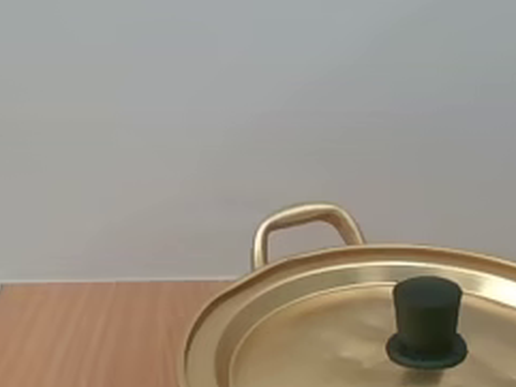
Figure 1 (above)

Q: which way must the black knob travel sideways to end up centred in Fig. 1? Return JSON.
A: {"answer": "left"}
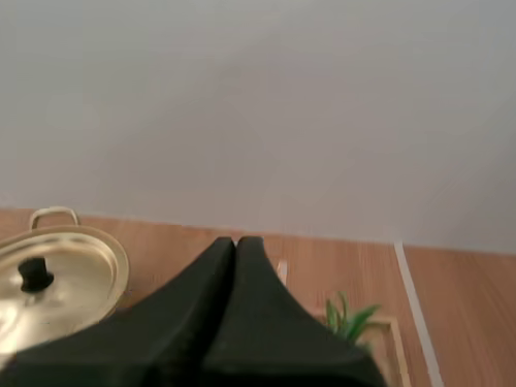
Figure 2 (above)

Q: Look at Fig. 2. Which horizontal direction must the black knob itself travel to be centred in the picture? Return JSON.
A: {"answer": "right"}
